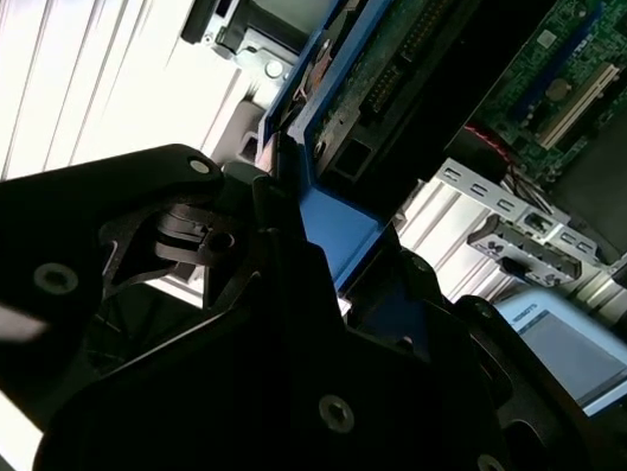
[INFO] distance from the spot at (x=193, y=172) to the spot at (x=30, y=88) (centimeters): 45.0
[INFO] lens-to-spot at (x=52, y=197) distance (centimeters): 7.9
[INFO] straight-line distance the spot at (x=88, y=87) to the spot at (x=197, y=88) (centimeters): 11.1
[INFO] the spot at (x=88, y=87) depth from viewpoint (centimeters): 44.8
